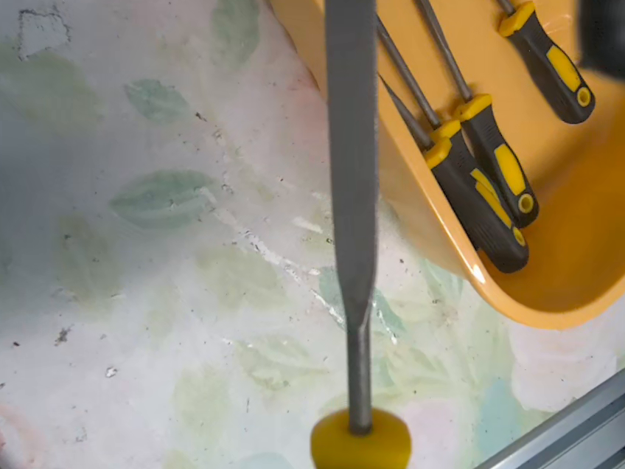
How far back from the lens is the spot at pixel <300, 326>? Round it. About 0.21 m
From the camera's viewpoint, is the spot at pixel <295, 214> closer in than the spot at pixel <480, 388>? Yes
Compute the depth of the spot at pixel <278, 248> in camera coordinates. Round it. About 0.20 m
